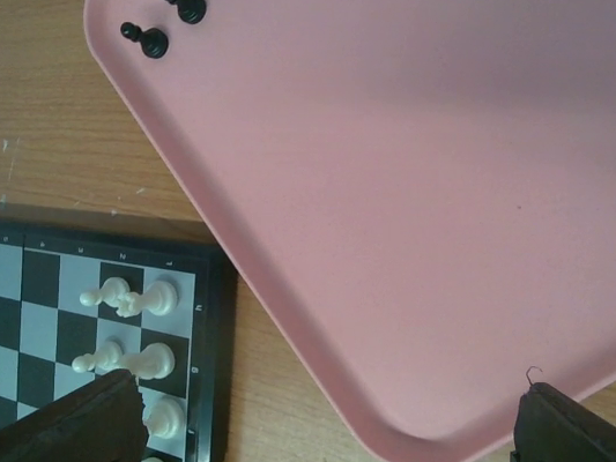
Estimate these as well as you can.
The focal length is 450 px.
the spot at [214, 239] or the spot at [385, 226] farther away - The spot at [214, 239]
the spot at [324, 377] or the spot at [214, 149] farther away - The spot at [214, 149]
the spot at [304, 454] or the spot at [88, 452] farther away - The spot at [304, 454]
the spot at [490, 440] depth value - 17.4cm
spatial distance the spot at [385, 226] to the spot at [214, 239] - 9.3cm
estimated 3D distance, the spot at [88, 452] to the spot at [324, 377] - 13.9cm
real distance the spot at [490, 440] to the spot at [304, 454] - 9.1cm
